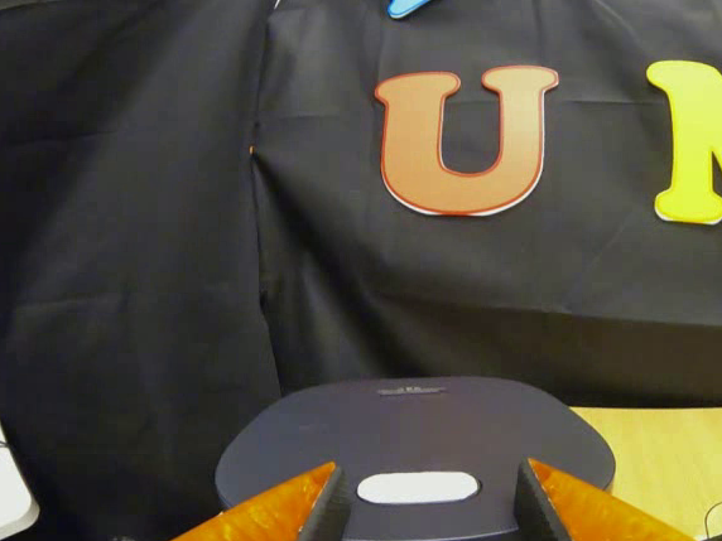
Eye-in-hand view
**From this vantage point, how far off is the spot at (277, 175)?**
Around 76.8 centimeters

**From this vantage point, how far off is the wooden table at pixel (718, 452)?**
Around 31.3 centimeters

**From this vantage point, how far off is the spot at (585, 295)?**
Around 50.0 centimeters

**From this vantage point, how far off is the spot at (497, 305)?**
Around 56.6 centimeters

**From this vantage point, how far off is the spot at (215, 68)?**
Around 71.8 centimeters

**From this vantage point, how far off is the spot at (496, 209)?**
Around 57.1 centimeters

